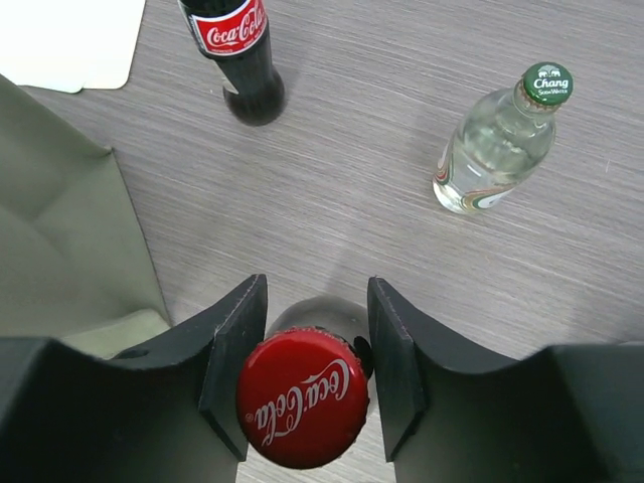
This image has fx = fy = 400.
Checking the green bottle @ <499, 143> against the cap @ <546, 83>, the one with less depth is the cap.
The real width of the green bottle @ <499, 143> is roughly 6 cm.
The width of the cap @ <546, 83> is 3 cm.
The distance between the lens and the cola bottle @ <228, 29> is 27 cm.
